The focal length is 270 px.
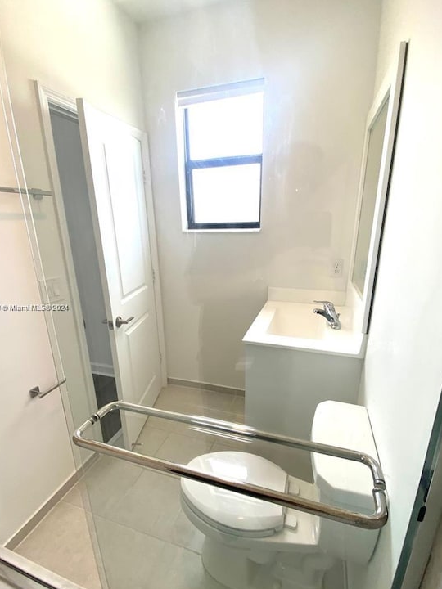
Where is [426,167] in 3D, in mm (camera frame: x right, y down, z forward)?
(476, -292, 638)

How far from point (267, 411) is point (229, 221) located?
3.91 feet

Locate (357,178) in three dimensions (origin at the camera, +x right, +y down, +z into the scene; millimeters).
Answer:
(755, -634, 1524)

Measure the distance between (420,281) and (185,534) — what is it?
1.39m

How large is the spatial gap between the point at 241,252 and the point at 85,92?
1152 millimetres

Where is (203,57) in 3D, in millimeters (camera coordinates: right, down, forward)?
(-98, -1324, 1593)

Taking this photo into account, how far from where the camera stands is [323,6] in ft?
4.55

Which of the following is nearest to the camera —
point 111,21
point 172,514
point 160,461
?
point 160,461

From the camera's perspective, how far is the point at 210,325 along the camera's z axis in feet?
6.52

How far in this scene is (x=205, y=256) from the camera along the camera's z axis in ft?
6.16

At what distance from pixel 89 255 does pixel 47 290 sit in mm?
652

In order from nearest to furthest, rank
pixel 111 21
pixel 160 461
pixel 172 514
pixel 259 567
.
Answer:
pixel 160 461 → pixel 259 567 → pixel 172 514 → pixel 111 21

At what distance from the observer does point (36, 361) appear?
1.28m

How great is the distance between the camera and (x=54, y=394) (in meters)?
1.37

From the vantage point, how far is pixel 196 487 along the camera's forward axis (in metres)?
0.99

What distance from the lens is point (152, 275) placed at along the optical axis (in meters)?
1.91

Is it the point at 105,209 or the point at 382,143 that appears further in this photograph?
the point at 105,209

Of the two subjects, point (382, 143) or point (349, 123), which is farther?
point (349, 123)

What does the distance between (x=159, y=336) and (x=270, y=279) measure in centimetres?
93

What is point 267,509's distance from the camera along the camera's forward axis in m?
0.88

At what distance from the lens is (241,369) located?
1.94 metres

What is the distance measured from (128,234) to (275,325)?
1.03 metres

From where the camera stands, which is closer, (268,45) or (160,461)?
(160,461)
